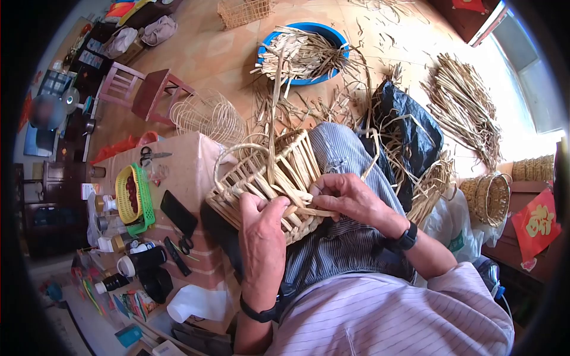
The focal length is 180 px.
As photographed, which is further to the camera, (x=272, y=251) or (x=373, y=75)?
(x=373, y=75)

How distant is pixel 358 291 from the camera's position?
258 millimetres

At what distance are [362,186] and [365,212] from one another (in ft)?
0.14

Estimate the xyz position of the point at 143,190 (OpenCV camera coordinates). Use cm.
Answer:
(-50.7, 2.8, 48.5)

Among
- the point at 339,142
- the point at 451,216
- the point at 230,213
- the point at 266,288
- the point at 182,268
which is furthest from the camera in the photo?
the point at 451,216

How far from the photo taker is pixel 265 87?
90.3 cm

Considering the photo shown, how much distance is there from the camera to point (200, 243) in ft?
1.60

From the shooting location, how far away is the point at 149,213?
48.3cm

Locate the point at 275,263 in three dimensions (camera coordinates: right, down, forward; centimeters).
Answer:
(-1.9, 11.7, 24.5)

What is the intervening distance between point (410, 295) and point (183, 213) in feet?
1.98

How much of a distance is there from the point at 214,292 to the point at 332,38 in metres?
1.25

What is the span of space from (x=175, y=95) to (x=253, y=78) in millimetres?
481

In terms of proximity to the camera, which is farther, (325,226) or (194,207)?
(194,207)

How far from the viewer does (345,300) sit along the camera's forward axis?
0.25 metres

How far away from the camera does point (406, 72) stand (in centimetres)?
73.8

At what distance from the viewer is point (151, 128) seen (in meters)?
1.06

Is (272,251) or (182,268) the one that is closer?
(272,251)

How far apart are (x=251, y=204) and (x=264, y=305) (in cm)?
16.4

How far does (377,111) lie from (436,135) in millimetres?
316

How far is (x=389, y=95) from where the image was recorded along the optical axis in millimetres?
653

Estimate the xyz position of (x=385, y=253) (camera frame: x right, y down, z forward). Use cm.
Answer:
(17.9, 13.3, 28.9)

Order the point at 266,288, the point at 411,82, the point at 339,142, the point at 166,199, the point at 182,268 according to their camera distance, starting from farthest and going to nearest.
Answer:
the point at 411,82 > the point at 166,199 > the point at 182,268 > the point at 339,142 > the point at 266,288

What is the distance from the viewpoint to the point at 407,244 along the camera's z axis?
0.26 meters
